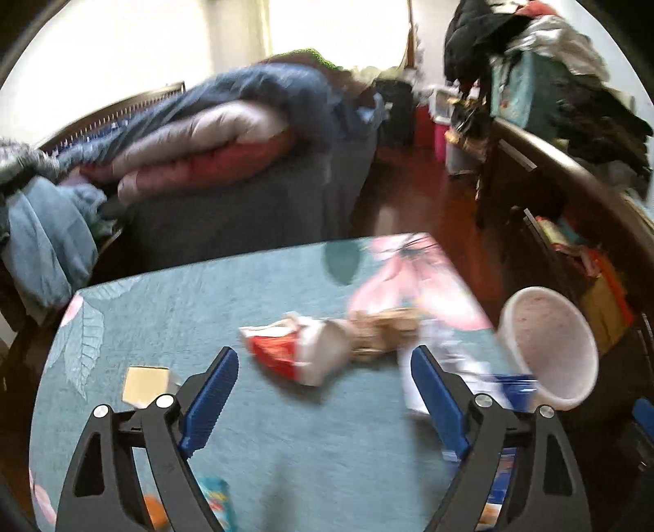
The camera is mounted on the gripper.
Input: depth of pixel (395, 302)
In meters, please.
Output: Looks like 0.228 m.
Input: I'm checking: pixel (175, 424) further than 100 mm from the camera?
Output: no
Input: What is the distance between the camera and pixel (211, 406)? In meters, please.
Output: Pixel (211, 406) sits about 0.078 m away.
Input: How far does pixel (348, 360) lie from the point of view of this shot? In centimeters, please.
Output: Estimated at 18.2 cm.
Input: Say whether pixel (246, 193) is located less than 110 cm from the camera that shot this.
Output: yes
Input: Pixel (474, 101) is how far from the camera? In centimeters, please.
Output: About 105.9 cm.
